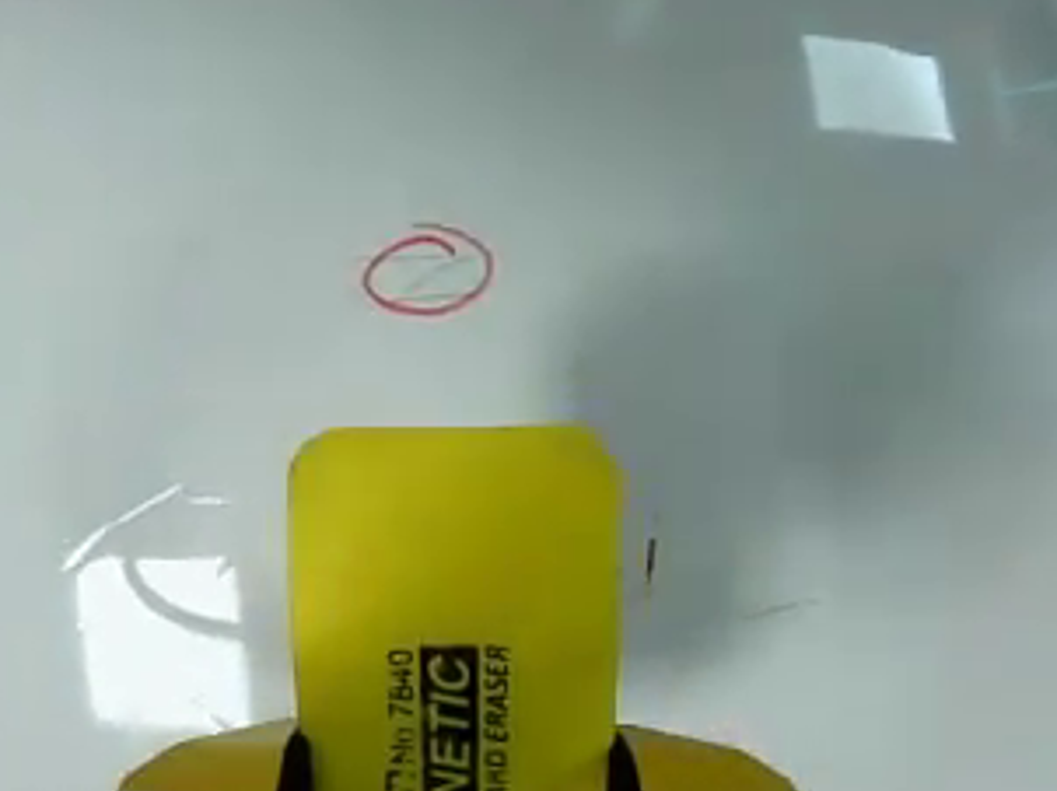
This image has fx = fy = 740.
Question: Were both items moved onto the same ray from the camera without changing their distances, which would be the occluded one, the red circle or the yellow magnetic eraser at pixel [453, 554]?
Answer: the red circle

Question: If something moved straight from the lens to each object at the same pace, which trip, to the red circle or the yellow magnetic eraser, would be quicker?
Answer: the yellow magnetic eraser

